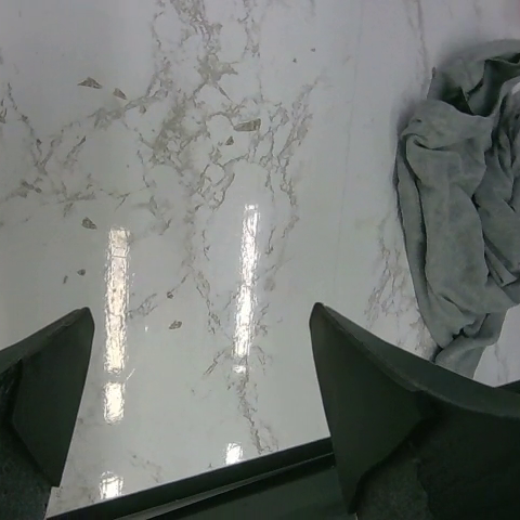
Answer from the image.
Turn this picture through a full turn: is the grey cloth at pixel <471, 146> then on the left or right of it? Right.
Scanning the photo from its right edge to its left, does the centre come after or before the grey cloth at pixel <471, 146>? After.
